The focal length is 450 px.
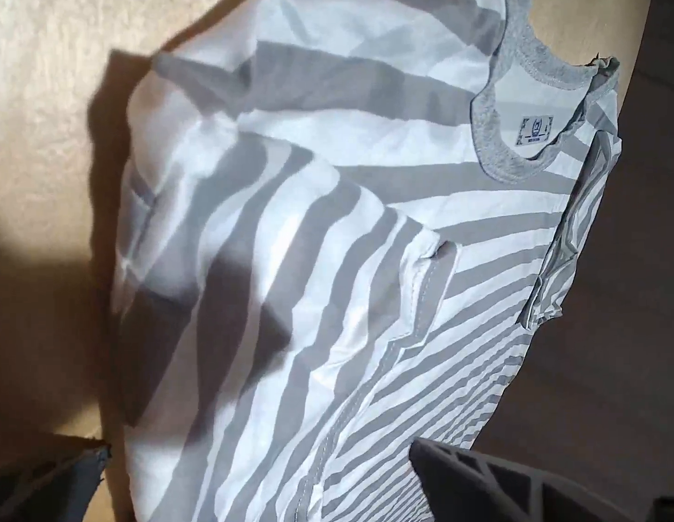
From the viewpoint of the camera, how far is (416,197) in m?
0.181

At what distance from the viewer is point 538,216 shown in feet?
1.108

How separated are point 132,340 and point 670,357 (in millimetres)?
1123

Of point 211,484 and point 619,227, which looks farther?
point 619,227

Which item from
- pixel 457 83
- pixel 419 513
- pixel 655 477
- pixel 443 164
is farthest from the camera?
pixel 655 477

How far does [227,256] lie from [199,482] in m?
0.071

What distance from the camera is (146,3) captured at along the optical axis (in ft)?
0.251

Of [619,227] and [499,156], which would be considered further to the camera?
[619,227]

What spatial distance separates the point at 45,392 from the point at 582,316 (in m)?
1.122

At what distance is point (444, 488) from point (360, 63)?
0.330 ft

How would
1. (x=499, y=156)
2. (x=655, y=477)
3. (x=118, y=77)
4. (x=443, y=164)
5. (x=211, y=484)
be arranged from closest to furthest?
(x=118, y=77) → (x=211, y=484) → (x=443, y=164) → (x=499, y=156) → (x=655, y=477)

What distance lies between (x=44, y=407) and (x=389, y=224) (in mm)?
124

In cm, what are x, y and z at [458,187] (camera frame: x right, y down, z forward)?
(5.4, -3.3, 20.9)

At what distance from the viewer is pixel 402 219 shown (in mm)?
174

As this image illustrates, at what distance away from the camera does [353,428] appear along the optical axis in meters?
0.241

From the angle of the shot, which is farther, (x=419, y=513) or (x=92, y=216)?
(x=419, y=513)

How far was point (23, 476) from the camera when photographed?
7.1 cm

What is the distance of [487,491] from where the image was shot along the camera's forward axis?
7.9cm

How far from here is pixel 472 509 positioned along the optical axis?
0.271ft

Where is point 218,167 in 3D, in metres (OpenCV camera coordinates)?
(-0.019, -0.016, 0.073)

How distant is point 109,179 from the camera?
0.083 metres

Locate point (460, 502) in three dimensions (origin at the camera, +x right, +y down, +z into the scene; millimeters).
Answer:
(26, 48, 87)

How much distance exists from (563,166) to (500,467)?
308 mm
